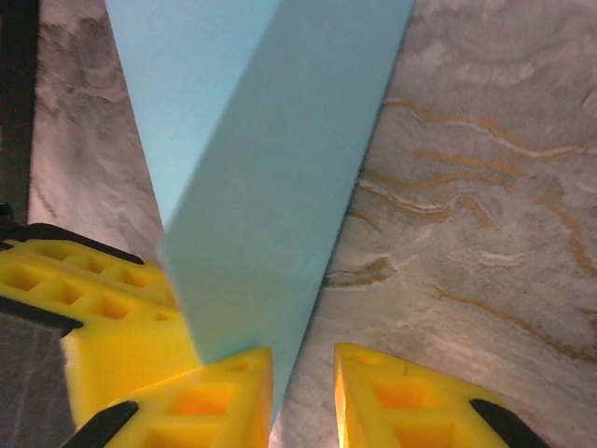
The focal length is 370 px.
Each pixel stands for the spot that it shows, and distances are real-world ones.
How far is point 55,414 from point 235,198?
71mm

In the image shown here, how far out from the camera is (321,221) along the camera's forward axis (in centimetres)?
9.5

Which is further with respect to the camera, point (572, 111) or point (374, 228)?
point (374, 228)

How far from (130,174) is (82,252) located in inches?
2.85

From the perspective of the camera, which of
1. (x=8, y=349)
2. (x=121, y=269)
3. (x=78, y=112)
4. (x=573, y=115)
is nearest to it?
(x=573, y=115)

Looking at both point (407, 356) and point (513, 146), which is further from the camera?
point (407, 356)

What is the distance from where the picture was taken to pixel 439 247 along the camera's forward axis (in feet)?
0.271

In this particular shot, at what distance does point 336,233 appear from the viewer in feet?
0.326

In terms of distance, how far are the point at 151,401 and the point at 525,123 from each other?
0.086 m

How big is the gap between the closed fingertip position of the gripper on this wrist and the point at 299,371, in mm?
29

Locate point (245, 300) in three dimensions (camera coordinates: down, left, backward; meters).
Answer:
(0.018, 0.013, -0.089)

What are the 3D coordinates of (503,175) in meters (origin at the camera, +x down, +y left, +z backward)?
(-0.010, -0.040, -0.072)

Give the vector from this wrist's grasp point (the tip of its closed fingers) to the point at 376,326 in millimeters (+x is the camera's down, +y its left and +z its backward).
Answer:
(-8, -19, -4)

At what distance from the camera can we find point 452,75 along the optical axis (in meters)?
0.076

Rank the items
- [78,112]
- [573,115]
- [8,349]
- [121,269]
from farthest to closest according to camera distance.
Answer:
[78,112] → [121,269] → [8,349] → [573,115]

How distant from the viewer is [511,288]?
0.074 metres

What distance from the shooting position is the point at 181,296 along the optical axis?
8.2 cm

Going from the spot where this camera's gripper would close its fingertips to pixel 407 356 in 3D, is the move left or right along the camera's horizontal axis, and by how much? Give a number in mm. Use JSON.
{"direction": "right", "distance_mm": 26}

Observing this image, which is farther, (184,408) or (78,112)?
(78,112)

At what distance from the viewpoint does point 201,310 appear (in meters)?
0.084

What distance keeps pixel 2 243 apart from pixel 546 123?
142mm

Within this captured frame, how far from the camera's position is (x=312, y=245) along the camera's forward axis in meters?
0.097

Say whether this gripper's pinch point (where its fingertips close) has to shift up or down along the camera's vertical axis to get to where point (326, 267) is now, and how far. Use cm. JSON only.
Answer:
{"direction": "up", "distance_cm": 2.3}

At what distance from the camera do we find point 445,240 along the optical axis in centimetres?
8.1

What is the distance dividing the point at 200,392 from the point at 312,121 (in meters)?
0.062

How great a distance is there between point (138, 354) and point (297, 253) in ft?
0.163

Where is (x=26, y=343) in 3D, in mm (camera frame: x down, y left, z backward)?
(28, 64, -84)
